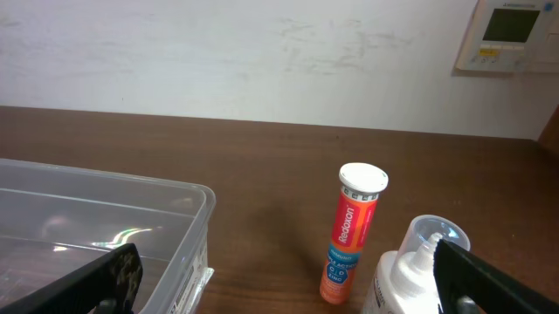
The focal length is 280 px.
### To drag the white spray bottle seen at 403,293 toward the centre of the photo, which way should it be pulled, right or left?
Left

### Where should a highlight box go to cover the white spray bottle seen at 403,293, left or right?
Right

